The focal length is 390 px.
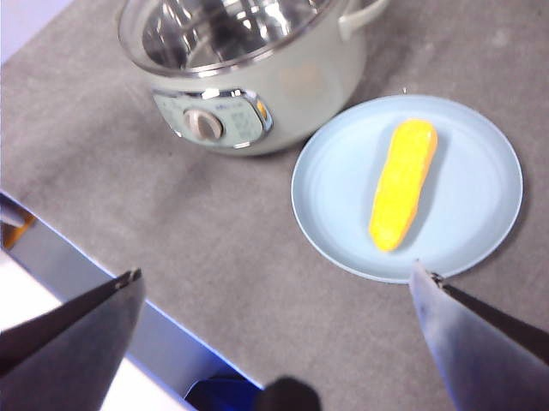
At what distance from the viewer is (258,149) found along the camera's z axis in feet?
1.331

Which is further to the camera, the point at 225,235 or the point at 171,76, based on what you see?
the point at 225,235

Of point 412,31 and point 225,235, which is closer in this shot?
point 225,235

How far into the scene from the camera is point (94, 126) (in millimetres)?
549

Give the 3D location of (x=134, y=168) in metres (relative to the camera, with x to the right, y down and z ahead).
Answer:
(-0.185, -0.046, 0.488)

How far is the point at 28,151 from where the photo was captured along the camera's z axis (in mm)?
561

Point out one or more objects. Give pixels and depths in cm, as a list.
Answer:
- plate (334, 189): 39.0 cm

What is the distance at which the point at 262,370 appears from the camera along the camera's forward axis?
327mm

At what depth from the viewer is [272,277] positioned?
0.365 m

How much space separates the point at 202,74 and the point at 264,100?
59 mm

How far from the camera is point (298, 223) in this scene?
0.359 m

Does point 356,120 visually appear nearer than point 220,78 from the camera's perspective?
No

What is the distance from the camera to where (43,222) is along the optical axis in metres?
0.481

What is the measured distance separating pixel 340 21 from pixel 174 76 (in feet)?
0.506

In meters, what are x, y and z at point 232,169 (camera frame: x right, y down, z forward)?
(-0.056, -0.041, 0.445)

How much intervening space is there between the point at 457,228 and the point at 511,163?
0.073 m

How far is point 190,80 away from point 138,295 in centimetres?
27.6

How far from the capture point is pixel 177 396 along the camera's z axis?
30.2cm
